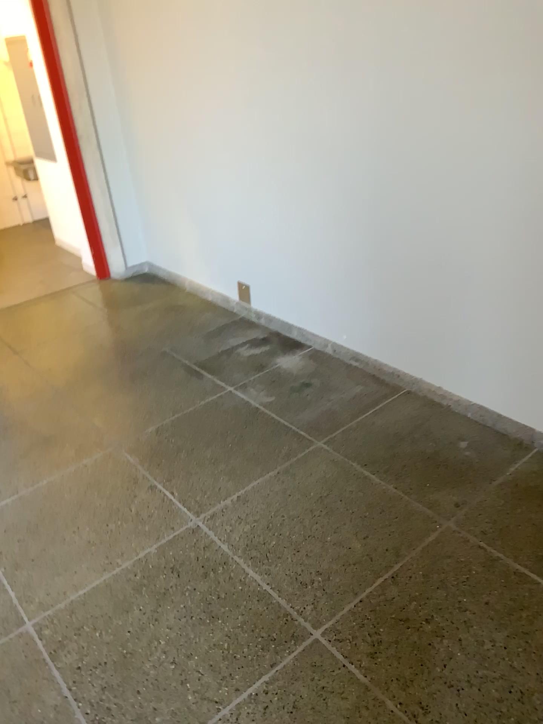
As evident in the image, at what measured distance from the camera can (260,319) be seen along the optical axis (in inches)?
153

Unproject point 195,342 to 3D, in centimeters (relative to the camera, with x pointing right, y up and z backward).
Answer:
(-47, 7, -376)

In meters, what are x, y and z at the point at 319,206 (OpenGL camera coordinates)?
(0.25, 0.76, -3.11)

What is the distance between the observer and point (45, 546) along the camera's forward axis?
2.33 m

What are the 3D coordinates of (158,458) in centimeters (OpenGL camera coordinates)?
(-51, -48, -276)

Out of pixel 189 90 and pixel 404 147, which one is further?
pixel 189 90

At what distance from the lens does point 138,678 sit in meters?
1.82

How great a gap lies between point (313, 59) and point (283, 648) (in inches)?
96.4

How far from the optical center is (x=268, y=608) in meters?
1.99

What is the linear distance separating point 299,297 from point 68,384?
1.42 m

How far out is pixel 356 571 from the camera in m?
2.09

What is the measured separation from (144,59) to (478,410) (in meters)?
2.99

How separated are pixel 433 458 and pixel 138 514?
1255 mm

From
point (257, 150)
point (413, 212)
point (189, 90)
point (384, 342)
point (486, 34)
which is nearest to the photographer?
point (486, 34)

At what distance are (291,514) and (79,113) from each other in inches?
134

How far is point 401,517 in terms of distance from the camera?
2295 mm

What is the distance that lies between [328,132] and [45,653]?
8.00ft

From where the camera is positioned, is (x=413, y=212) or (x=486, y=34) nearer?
(x=486, y=34)

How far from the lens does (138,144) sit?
4.38 m

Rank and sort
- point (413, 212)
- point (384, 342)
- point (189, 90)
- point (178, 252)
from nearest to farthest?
point (413, 212)
point (384, 342)
point (189, 90)
point (178, 252)

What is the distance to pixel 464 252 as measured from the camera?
2.52 m

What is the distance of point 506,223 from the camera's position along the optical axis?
2.31 m

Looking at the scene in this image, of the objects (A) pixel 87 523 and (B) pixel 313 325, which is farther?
(B) pixel 313 325
